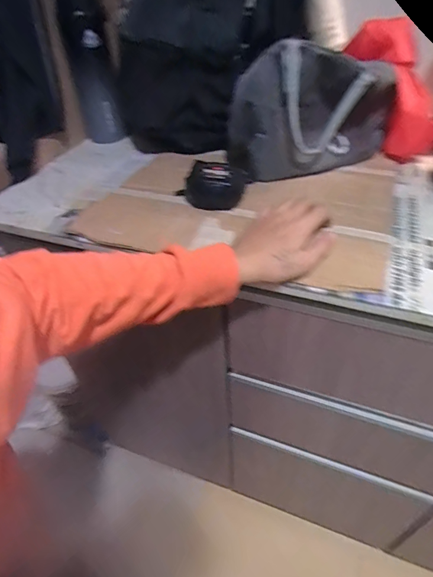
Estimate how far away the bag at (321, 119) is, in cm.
54.0
